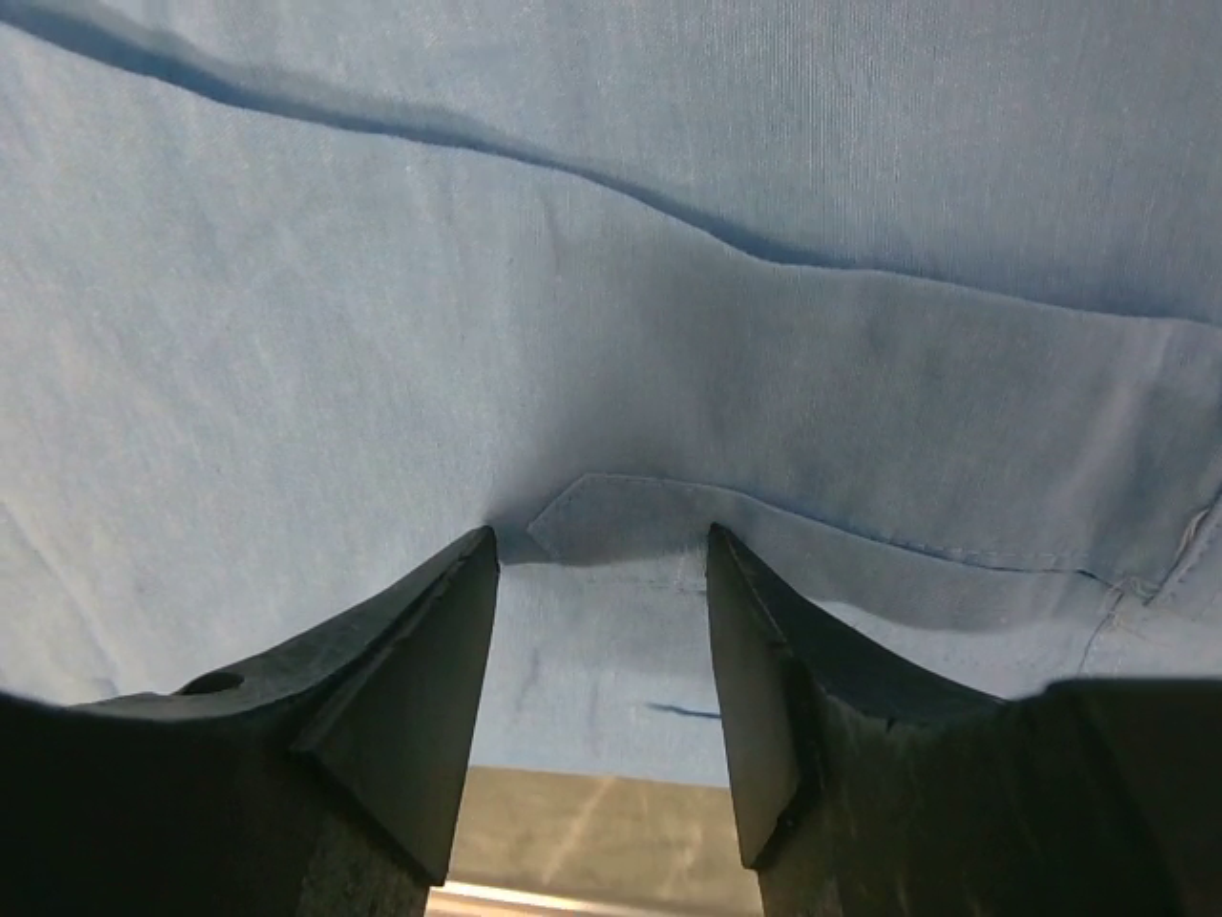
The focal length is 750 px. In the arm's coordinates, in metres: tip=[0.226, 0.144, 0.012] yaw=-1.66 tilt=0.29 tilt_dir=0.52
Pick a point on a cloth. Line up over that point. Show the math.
Cloth: pixel (842, 281)
Spot straight below the gripper: (602, 536)
Gap right in the picture: about 0.039 m
Gap up in the picture: about 0.057 m
Picture right, in the arm's axes = (cos(yaw), sin(yaw)) = (cos(-1.66), sin(-1.66)) = (-0.089, -0.996)
Picture up, in the arm's axes = (-sin(yaw), cos(yaw)) = (0.996, -0.089)
Move = gap right * picture right + gap up * picture up = 0.039 * (-0.089, -0.996) + 0.057 * (0.996, -0.089) = (0.053, -0.044) m
Target = tip + move = (0.226, 0.144) + (0.053, -0.044) = (0.279, 0.100) m
Distance to move = sqrt(0.053^2 + (-0.044)^2) = 0.069 m
Lined up before moving (within 0.02 m)? 0.069 >= 0.02, so no
